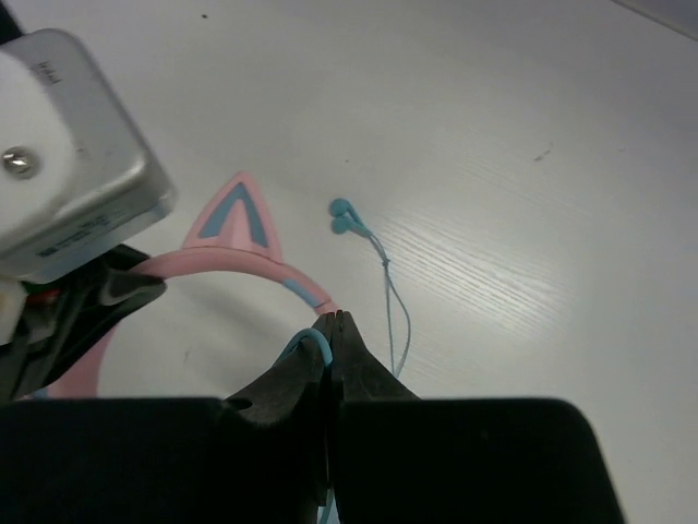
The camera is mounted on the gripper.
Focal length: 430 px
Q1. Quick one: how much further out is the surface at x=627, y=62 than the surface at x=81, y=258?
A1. Around 31.7cm, I think.

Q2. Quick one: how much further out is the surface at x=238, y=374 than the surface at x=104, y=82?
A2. Around 28.6cm, I think.

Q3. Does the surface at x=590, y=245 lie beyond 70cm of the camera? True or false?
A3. False.

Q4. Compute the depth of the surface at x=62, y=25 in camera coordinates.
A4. 41.3cm or so.

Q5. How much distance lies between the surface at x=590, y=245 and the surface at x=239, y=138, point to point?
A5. 35.0cm or so.

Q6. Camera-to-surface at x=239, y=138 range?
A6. 40.8cm.

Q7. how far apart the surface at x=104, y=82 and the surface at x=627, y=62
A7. That's roughly 50.4cm.

